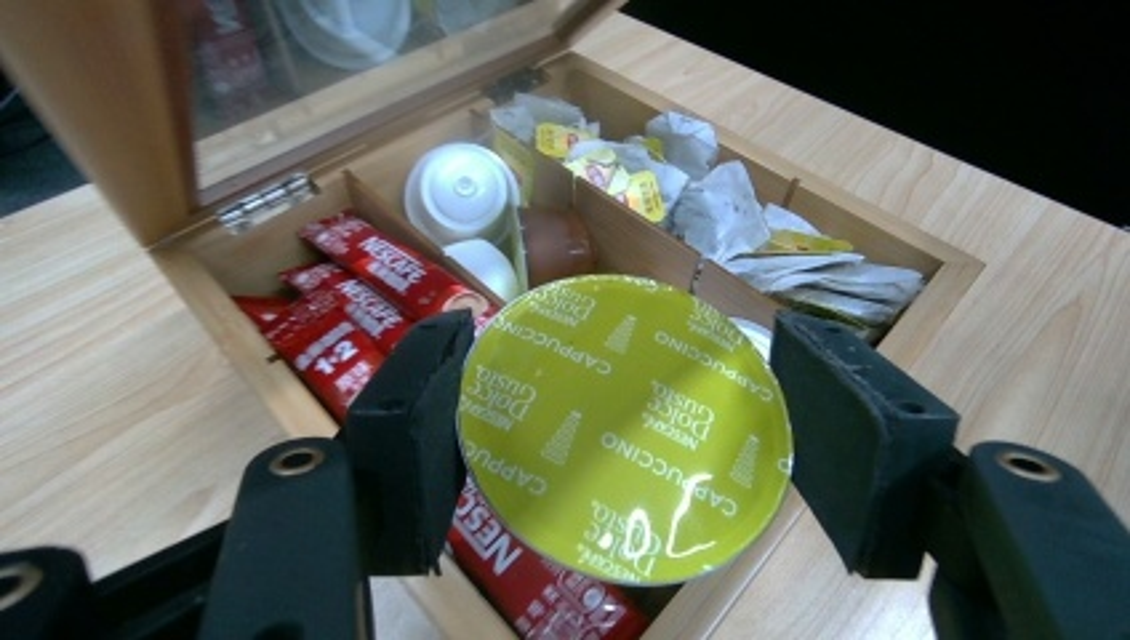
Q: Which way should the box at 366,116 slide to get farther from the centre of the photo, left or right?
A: left
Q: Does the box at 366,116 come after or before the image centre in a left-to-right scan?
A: before
